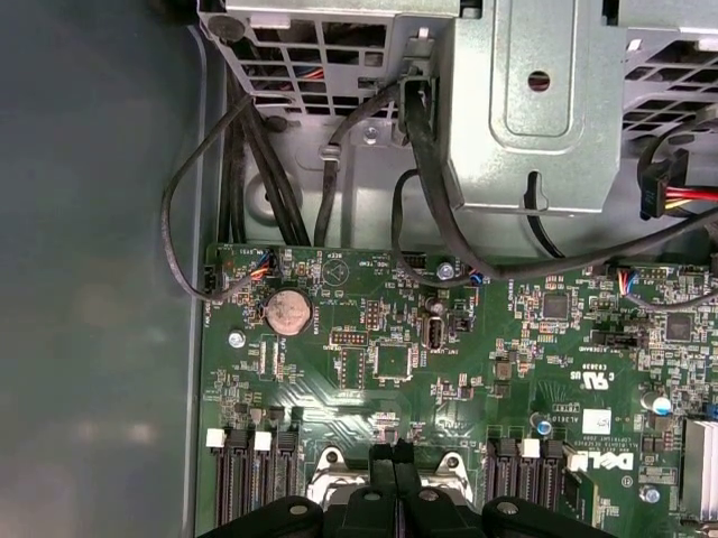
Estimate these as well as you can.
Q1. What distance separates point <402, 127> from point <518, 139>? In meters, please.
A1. 0.042 m

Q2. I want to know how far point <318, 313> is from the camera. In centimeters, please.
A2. 20.5 cm

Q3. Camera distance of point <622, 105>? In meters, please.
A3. 0.122 m

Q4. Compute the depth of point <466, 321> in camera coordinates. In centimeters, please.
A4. 19.8 cm

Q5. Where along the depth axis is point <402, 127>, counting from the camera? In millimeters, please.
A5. 149 mm

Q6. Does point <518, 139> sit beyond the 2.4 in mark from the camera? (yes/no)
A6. Yes

